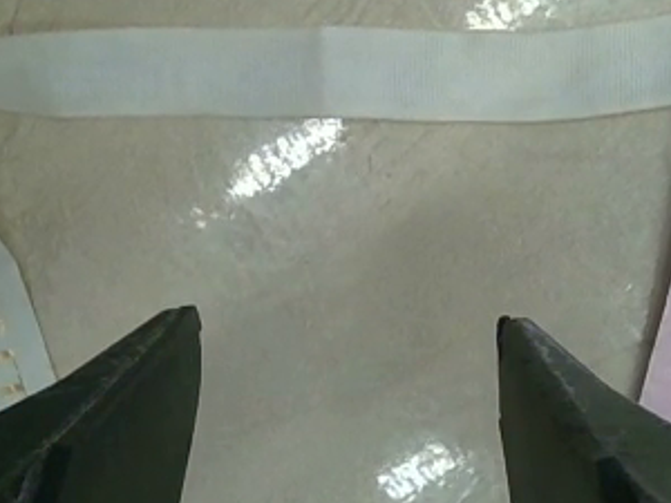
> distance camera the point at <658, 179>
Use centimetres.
Roughly 23.3 centimetres
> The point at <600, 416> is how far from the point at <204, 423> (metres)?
Roughly 0.181 metres
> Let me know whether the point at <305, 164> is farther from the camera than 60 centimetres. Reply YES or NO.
NO
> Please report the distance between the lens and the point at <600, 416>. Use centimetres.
Roughly 9.7 centimetres
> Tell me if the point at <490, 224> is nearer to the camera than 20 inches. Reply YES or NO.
YES
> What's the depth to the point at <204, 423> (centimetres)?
Roughly 26.2 centimetres
